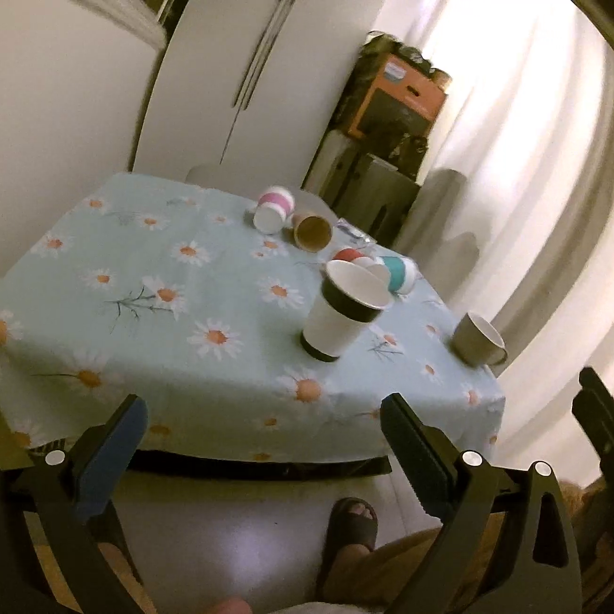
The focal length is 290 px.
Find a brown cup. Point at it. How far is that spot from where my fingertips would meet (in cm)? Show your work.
Where the fingertips would meet: at (265, 392), depth ≈ 13.1 cm
Brown cup: at (312, 232), depth ≈ 51.4 cm
Forward = object depth - fingertip depth = 51.4 - 13.1 = 38.3 cm
Right of the fingertips ≈ 8.7 cm
Down from the fingertips ≈ -18.8 cm
Total distance = √(forward² + right² + down²) = √(38.3² + 8.7² + (-18.8)²) = 43.5 cm
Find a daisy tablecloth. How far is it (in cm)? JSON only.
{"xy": [151, 331], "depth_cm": 25.6}
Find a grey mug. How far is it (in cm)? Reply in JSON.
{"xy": [479, 339], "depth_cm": 39.7}
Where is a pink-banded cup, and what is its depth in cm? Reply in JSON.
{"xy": [274, 210], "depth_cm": 48.9}
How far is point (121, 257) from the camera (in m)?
0.32
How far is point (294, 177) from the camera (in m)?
1.60
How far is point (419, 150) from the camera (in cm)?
111.6
